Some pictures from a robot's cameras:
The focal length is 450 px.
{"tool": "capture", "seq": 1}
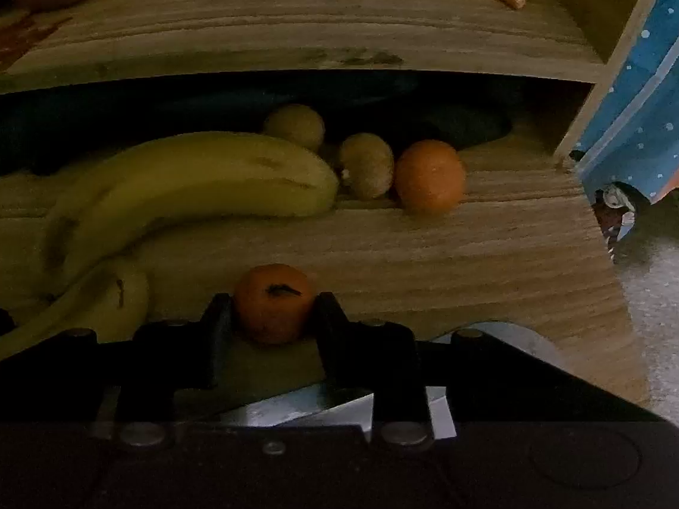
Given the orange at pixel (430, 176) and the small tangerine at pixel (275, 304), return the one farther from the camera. The orange
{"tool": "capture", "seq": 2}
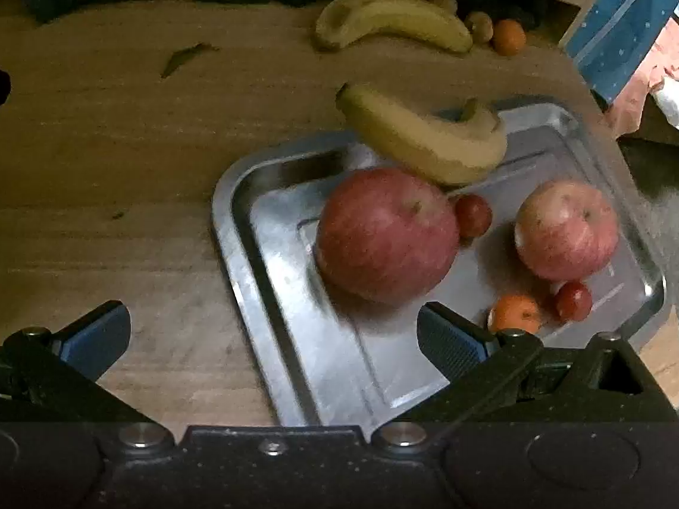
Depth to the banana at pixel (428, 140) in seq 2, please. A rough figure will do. 21 centimetres
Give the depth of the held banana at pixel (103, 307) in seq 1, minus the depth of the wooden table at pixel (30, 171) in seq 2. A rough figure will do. -10 centimetres
